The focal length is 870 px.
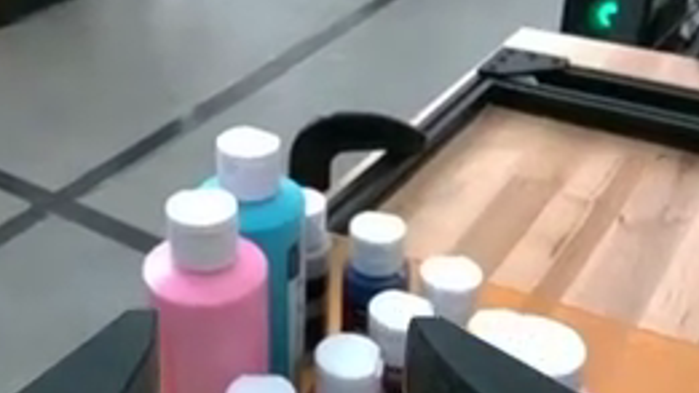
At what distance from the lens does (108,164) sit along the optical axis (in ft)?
7.566

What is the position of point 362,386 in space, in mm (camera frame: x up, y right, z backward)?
(-74, 4, -340)

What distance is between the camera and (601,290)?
1.829 feet

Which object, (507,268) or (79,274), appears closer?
(507,268)

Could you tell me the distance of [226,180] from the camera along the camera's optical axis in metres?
0.362

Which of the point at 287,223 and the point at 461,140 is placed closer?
the point at 287,223

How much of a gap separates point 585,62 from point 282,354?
529mm

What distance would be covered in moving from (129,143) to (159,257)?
7.073ft

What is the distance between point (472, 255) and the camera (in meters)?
0.586

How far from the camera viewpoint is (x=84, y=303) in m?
1.799

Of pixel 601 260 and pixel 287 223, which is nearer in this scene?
pixel 287 223

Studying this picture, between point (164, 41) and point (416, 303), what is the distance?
9.129 ft

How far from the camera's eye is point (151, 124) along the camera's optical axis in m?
2.503

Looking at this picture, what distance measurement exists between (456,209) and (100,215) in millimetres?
1624

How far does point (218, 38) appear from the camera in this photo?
3017 millimetres

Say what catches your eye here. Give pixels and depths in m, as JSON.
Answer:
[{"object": "bottles", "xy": [210, 332], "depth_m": 0.323}]

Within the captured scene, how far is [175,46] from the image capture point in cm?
298.1

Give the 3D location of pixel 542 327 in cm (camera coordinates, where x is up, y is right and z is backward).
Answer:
(-4.0, 5.6, -27.1)
